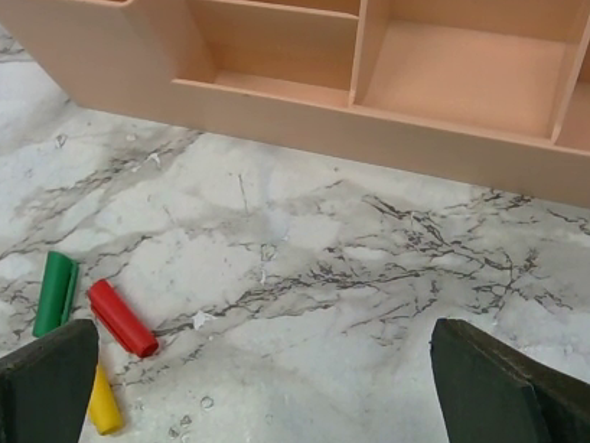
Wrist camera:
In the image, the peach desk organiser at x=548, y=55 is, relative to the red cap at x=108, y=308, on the right.
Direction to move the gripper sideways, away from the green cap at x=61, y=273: right.
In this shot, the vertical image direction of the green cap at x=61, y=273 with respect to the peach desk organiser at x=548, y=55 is down.
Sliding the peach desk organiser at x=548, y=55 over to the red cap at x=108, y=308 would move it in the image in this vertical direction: down.
